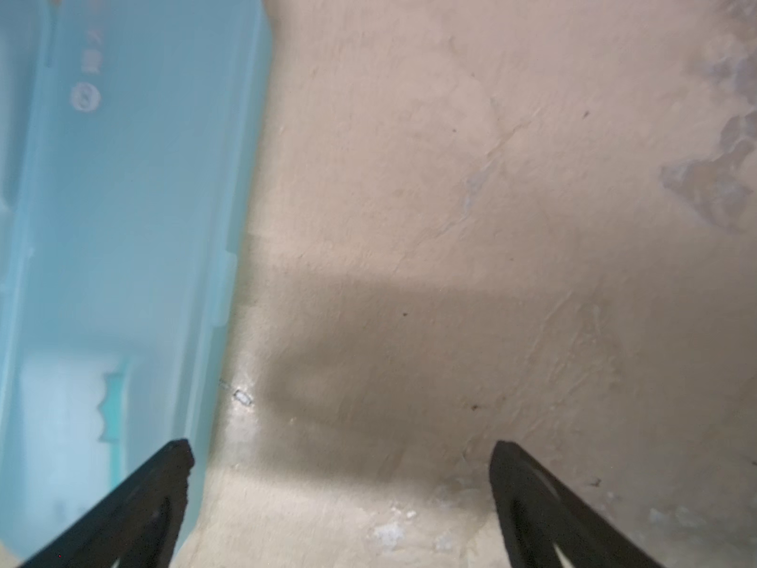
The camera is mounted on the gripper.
**Question:** Do I correct left or right to get aligned with the light blue pencil case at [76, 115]? Return JSON.
**Answer:** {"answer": "left"}

**Question:** What's the image-vertical offset of the light blue pencil case from the gripper's line in the wrist camera, in cm? Return JSON. Use signs: + is up.
**Answer:** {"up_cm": 8.7}

**Question:** how much further forward from the jaw tips to the light blue pencil case
Use cm. Return JSON.
**Answer:** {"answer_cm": 6.3}

